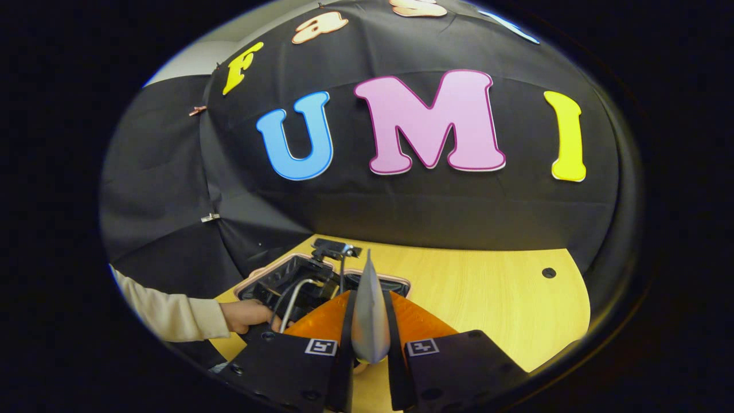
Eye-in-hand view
<question>Tell me the distance from the camera to the spot at pixel (x=366, y=110). (in cm)</question>
<answer>41.4 centimetres</answer>
<question>What's the distance from my viewpoint to the spot at pixel (x=248, y=201)? (in cm)</question>
<answer>71.7 centimetres</answer>
<question>When you look at this picture and think about how far things are from the camera, which would you say is nearer, the spot at pixel (x=248, y=119) or the spot at pixel (x=229, y=199)?</question>
<answer>the spot at pixel (x=248, y=119)</answer>
<question>Estimate the distance from the camera to the spot at pixel (x=362, y=244). (in cm)</question>
<answer>73.2 centimetres</answer>
<question>Could you tell me how far apart the spot at pixel (x=362, y=244) and the spot at pixel (x=295, y=213) really are? (in cm)</question>
<answer>32.4 centimetres</answer>
<question>From the camera, how far is the spot at pixel (x=295, y=213)? (in cm)</question>
<answer>75.7 centimetres</answer>
<question>If I'm looking through this camera, how far away is the spot at pixel (x=489, y=264)? (in cm)</question>
<answer>45.9 centimetres</answer>
<question>Tell me how far it is between the spot at pixel (x=248, y=201) and the spot at pixel (x=366, y=110). (in cm)</question>
<answer>66.9 centimetres</answer>
